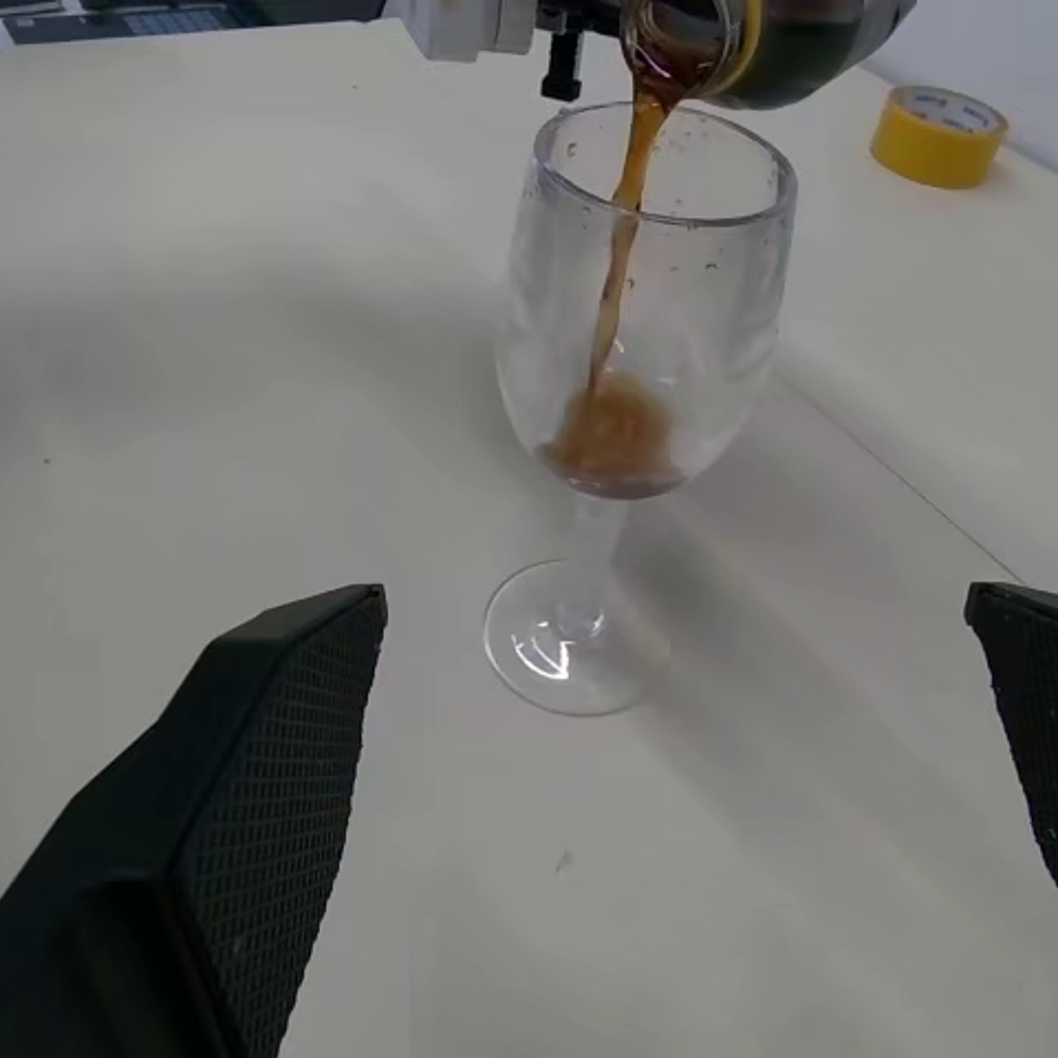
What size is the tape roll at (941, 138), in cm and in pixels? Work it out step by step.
Actual size ≈ 9.0 cm
Edges: (881, 119), (996, 157)
Apparent size = √((996 − 881)² + (157 − 119)²) = 121 px
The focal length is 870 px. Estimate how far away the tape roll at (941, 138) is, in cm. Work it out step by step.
Depth = focal length × actual size ÷ apparent size = 870 × 9.0 ÷ 121 = 64.7 cm
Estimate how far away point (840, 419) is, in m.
0.43
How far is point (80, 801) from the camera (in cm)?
6.1
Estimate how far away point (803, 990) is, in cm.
24.5
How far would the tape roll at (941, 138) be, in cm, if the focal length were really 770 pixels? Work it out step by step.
Depth = focal length × actual size ÷ apparent size = 770 × 9.0 ÷ 121 = 57.3 cm
